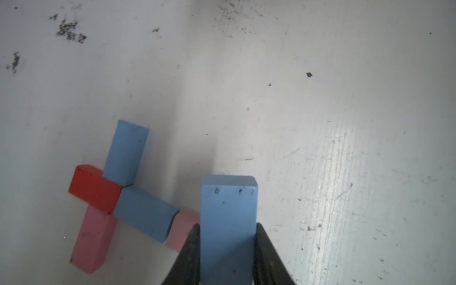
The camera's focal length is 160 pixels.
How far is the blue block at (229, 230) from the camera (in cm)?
7.9
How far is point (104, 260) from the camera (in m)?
0.177
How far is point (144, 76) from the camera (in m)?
0.186
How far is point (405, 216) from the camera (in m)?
0.138
